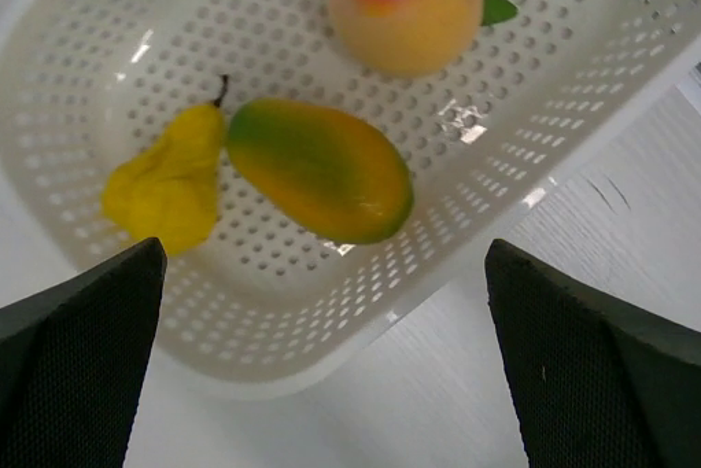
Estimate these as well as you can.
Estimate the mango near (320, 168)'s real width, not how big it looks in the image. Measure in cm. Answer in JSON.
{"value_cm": 6.1}

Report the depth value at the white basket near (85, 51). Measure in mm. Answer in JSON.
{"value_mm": 301}

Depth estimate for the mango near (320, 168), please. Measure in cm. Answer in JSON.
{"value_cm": 26.9}

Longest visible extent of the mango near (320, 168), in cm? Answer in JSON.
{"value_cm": 10.8}

